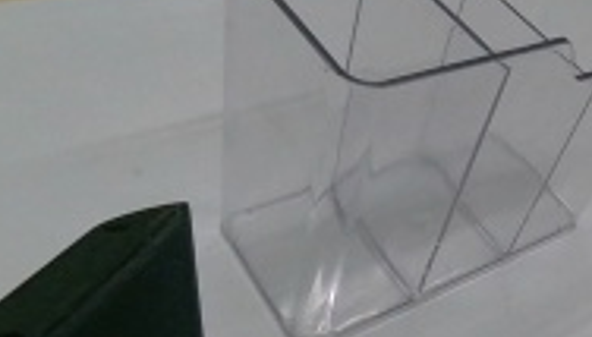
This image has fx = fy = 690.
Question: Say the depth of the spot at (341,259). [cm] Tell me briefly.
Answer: Along the camera's viewing axis, the spot at (341,259) is 17.8 centimetres out.

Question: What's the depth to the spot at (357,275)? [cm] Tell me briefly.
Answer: The camera sees the spot at (357,275) at a depth of 18.9 centimetres.

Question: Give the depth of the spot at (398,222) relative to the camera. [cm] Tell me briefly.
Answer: In camera coordinates, the spot at (398,222) has a depth of 17.8 centimetres.

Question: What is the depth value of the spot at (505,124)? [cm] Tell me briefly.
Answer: The depth of the spot at (505,124) is 16.9 centimetres.

